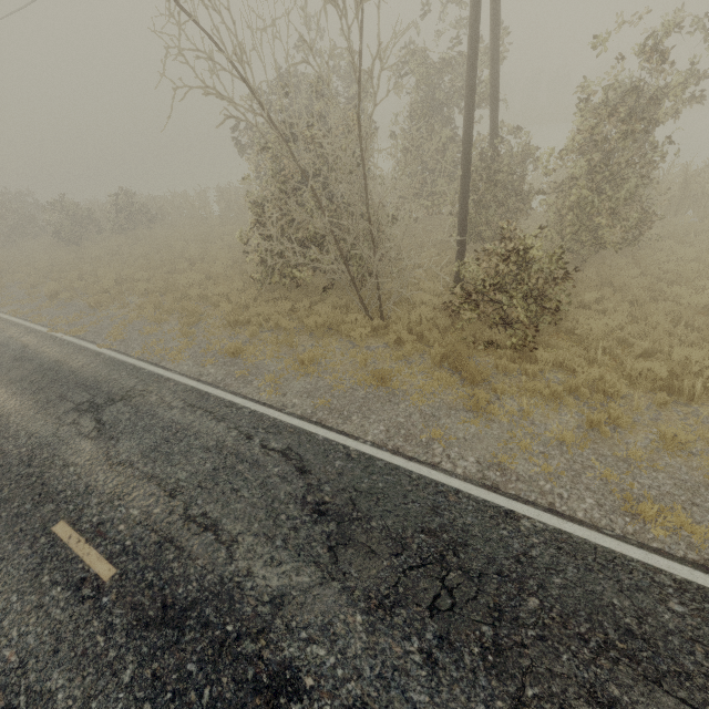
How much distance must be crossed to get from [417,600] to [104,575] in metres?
4.53

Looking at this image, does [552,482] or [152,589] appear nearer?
[152,589]

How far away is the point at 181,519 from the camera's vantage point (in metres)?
5.80

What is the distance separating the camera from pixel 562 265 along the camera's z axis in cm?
724

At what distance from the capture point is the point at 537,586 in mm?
4398

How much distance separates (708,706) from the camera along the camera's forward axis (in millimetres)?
3414

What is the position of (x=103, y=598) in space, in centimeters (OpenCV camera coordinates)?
(-351, 342, 496)

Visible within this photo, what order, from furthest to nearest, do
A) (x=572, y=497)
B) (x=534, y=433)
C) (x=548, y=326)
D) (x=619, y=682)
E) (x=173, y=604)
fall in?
(x=548, y=326), (x=534, y=433), (x=572, y=497), (x=173, y=604), (x=619, y=682)

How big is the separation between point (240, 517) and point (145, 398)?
468 centimetres

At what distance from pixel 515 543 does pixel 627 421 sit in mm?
3268

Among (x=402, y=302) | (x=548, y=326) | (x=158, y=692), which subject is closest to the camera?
(x=158, y=692)

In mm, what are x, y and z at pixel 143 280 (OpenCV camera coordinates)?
(-9223, -3219, 15492)

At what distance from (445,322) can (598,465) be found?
192 inches

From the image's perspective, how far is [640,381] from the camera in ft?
23.0

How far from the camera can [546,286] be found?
8242mm

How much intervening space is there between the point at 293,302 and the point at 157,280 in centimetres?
675

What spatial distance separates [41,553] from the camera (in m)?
5.65

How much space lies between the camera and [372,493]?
5.75 meters

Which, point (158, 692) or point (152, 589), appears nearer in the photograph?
point (158, 692)

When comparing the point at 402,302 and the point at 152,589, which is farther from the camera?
the point at 402,302

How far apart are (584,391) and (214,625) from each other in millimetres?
7179

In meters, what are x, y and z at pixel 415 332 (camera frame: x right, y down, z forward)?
(1.64, -0.57, 9.43)
